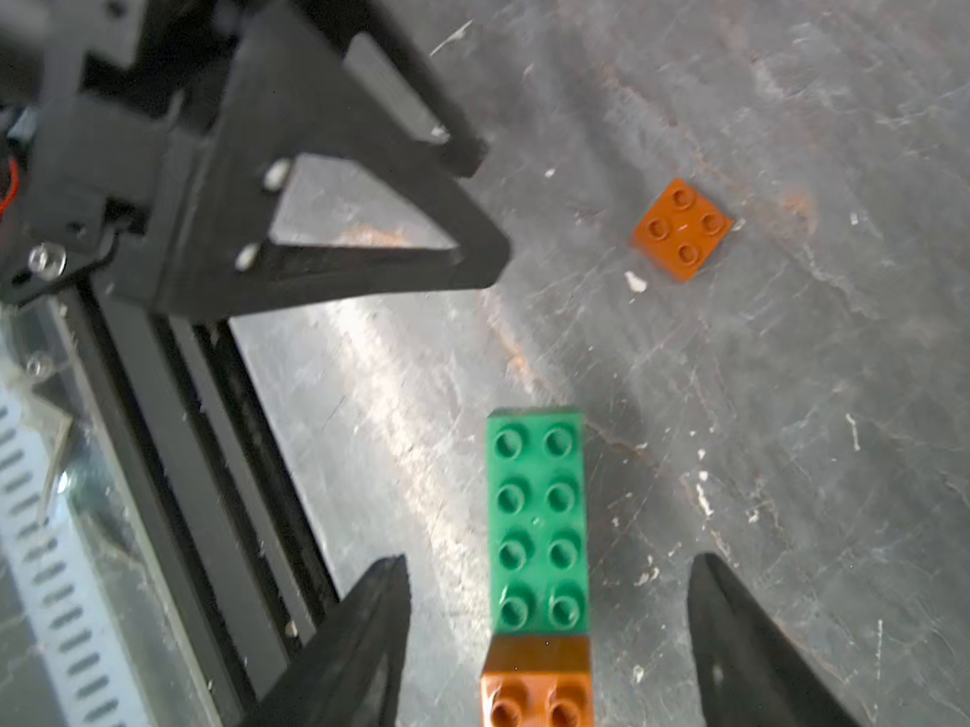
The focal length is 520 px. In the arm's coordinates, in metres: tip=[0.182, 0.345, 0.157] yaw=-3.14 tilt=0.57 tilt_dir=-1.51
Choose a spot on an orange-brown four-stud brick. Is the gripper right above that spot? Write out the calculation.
Orange-brown four-stud brick: at (538, 668)
Going straight down, the gripper lands at: (557, 480)
Offset right in the image: about -0.005 m
Offset up in the image: about -0.045 m
Image right, in the arm's axes = (cos(yaw), sin(yaw)) = (cos(-3.14), sin(-3.14)) = (-1.000, -0.002)
Image up, in the arm's axes = (-sin(yaw), cos(yaw)) = (0.002, -1.000)
Move = offset right * image right + offset up * image up = -0.005 * (-1.000, -0.002) + (-0.045) * (0.002, -1.000) = (0.005, 0.045) m
Target = tip + move = (0.182, 0.345) + (0.005, 0.045) = (0.187, 0.390) m
Distance to move = sqrt(0.005^2 + 0.045^2) = 0.045 m
Lined up (within 0.02 m)? 0.045 >= 0.02, so no
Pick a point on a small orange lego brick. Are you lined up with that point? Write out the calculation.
Small orange lego brick: at (681, 228)
Going straight down, the gripper lands at: (557, 480)
Offset right in the image: about 0.052 m
Offset up in the image: about 0.089 m
Image right, in the arm's axes = (cos(yaw), sin(yaw)) = (cos(-3.14), sin(-3.14)) = (-1.000, -0.002)
Image up, in the arm's axes = (-sin(yaw), cos(yaw)) = (0.002, -1.000)
Move = offset right * image right + offset up * image up = 0.052 * (-1.000, -0.002) + 0.089 * (0.002, -1.000) = (-0.052, -0.089) m
Target = tip + move = (0.182, 0.345) + (-0.052, -0.089) = (0.130, 0.256) m
Distance to move = sqrt((-0.052)^2 + (-0.089)^2) = 0.103 m
Lined up (within 0.02 m)? 0.103 >= 0.02, so no
